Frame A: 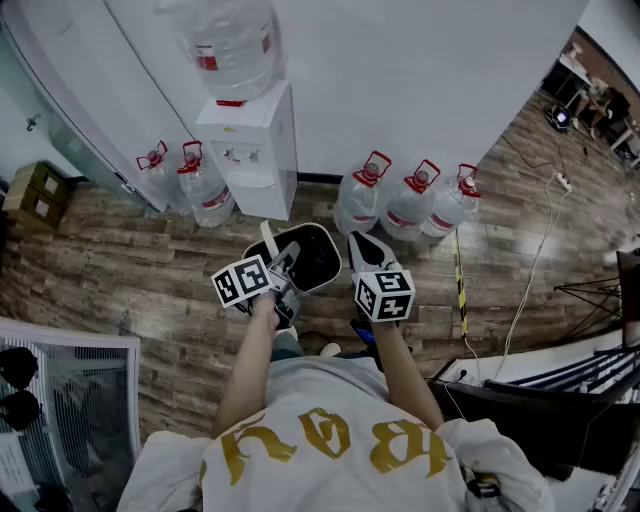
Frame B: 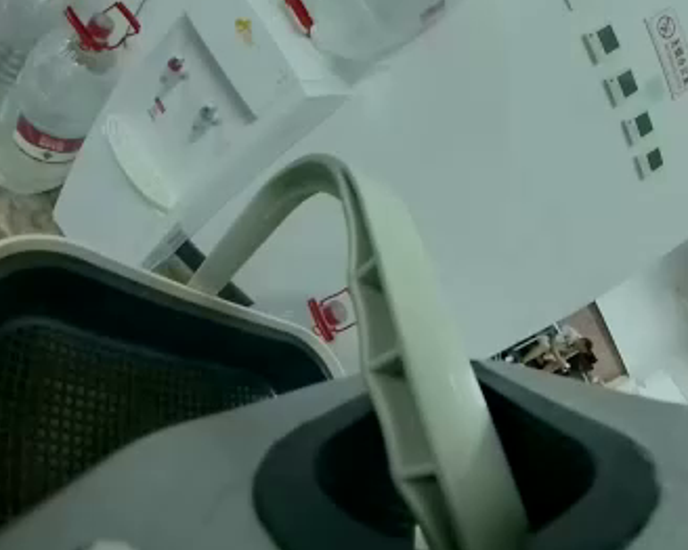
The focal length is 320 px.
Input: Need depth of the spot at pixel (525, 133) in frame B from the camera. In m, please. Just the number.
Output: 0.628
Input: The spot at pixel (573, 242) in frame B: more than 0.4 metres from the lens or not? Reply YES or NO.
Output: YES.
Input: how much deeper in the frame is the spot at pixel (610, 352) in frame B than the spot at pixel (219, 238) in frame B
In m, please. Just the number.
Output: 2.896
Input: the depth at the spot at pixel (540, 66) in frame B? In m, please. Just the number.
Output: 0.526
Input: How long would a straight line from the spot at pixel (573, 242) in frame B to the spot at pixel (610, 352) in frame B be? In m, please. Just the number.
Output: 4.851
